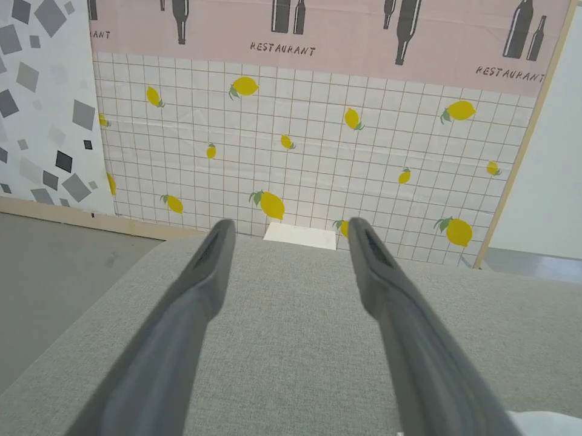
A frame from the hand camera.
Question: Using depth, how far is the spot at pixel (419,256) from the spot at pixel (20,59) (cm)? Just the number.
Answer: 141.1

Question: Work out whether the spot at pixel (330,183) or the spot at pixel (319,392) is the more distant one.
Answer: spot at pixel (330,183)

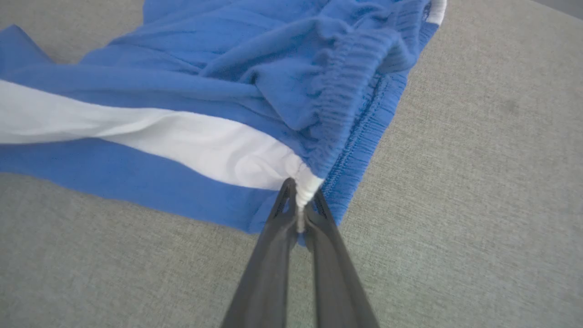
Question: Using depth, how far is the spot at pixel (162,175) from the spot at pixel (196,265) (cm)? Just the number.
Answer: 5.3

